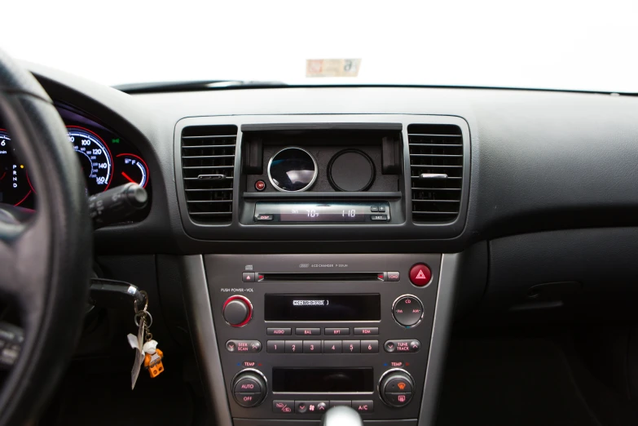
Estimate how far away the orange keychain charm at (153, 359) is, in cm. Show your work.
Opposite edges: (152, 339), (154, 377)
Physical size ≈ 3.5 cm
Size in pixels = √((154 − 152)² + (377 − 339)²) = 38 px
Focal length ≈ 450 px
Depth = focal length × physical size / size in pixels = 450 × 3.5 / 38 = 41.4 cm
